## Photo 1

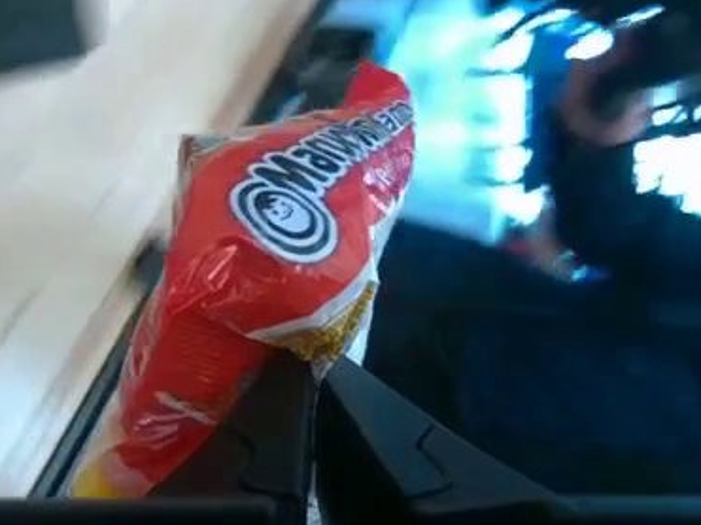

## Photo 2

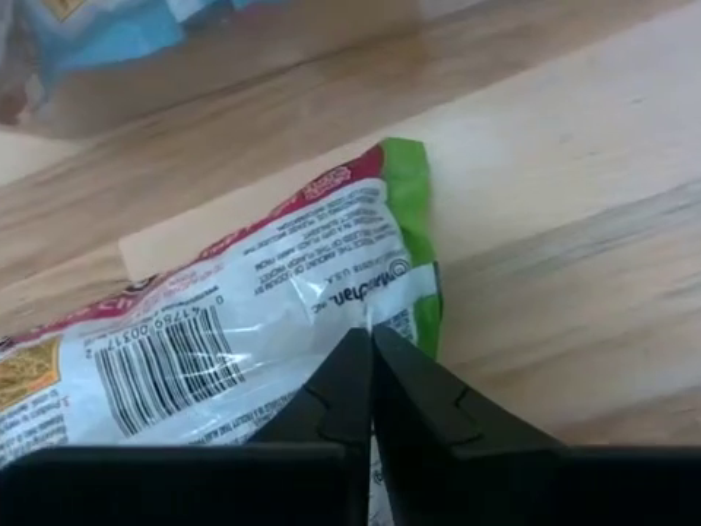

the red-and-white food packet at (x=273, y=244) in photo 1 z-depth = 0.096 meters
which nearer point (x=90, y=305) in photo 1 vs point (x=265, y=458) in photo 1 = Point (x=265, y=458) in photo 1
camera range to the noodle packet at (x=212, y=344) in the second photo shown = 0.113 meters
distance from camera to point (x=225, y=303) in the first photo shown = 0.092 meters
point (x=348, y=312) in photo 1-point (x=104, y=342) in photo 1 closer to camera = Point (x=348, y=312) in photo 1
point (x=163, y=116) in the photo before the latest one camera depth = 0.276 meters
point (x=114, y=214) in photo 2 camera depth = 0.161 meters
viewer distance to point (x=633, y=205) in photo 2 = 0.129 meters
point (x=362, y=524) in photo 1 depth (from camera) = 0.073 meters
